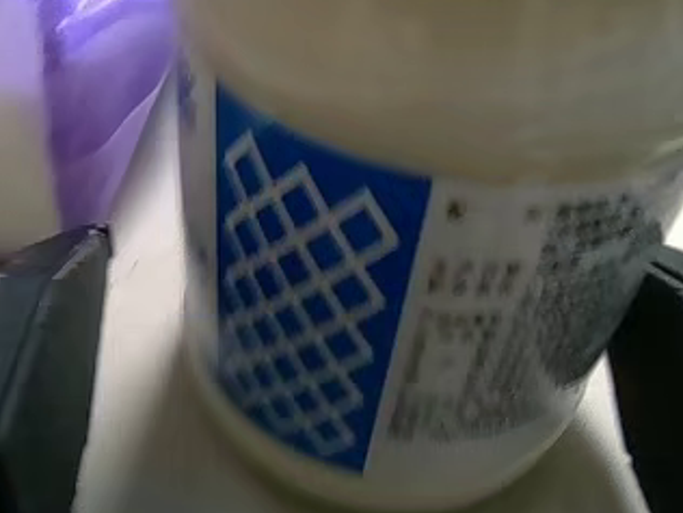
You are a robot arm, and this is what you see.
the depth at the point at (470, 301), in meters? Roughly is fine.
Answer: 0.08 m
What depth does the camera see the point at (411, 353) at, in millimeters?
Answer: 81 mm
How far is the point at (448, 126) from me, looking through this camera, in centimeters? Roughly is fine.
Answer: 6 cm
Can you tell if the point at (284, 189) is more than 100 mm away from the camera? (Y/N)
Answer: N
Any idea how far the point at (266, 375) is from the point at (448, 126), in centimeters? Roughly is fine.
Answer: 4 cm
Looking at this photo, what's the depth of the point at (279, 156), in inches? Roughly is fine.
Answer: 3 in
